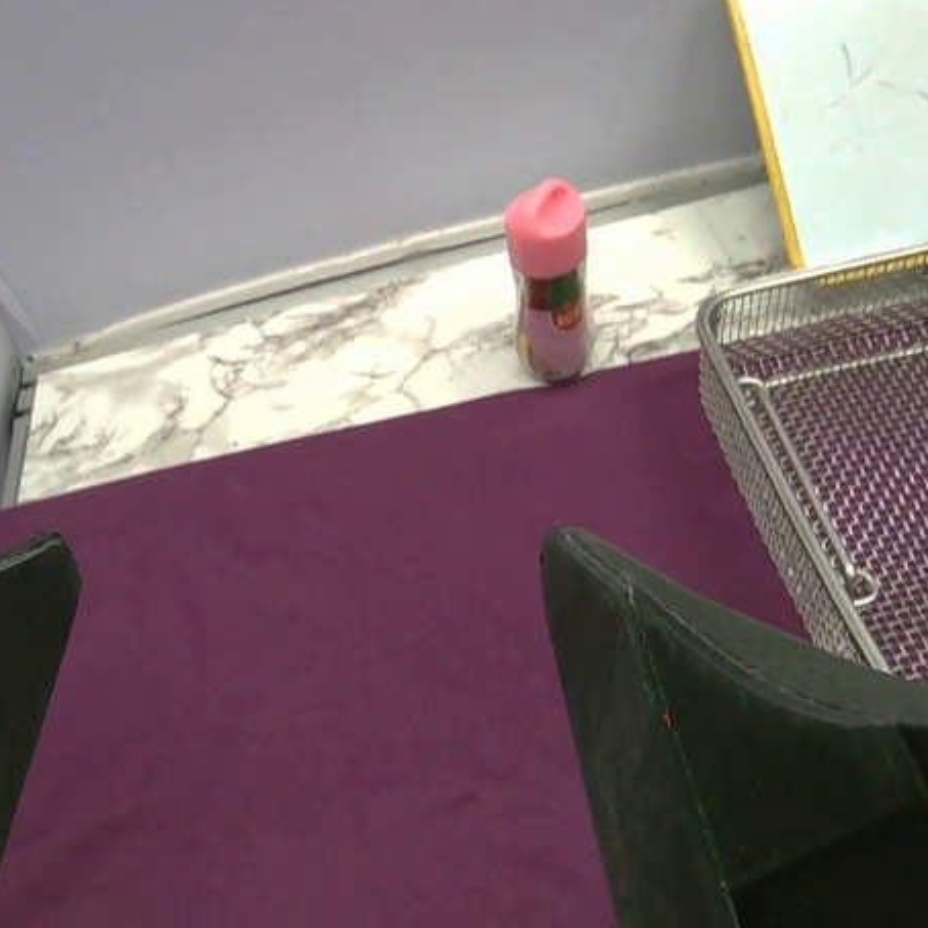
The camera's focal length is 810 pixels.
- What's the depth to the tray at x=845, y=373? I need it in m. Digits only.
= 0.455
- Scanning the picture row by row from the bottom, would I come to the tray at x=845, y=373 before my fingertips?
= no
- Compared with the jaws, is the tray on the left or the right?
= right
